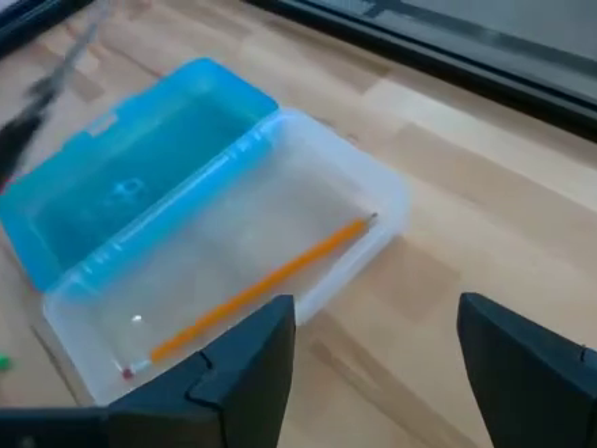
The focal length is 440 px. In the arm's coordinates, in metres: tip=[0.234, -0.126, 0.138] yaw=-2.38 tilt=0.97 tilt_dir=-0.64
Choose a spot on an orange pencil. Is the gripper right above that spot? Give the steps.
Orange pencil: pixel (357, 226)
Going straight down, the gripper lands at: (432, 434)
Gap right in the image: about -0.036 m
Gap up in the image: about 0.136 m
Image right, in the arm's axes = (cos(yaw), sin(yaw)) = (cos(-2.38), sin(-2.38)) = (-0.724, -0.690)
Image up, in the arm's axes = (-sin(yaw), cos(yaw)) = (0.690, -0.724)
Move = gap right * image right + gap up * image up = -0.036 * (-0.724, -0.690) + 0.136 * (0.690, -0.724) = (0.120, -0.074) m
Target = tip + move = (0.234, -0.126) + (0.120, -0.074) = (0.354, -0.200) m
Distance to move = sqrt(0.120^2 + (-0.074)^2) = 0.141 m
Lined up (within 0.02 m)? 0.141 >= 0.02, so no
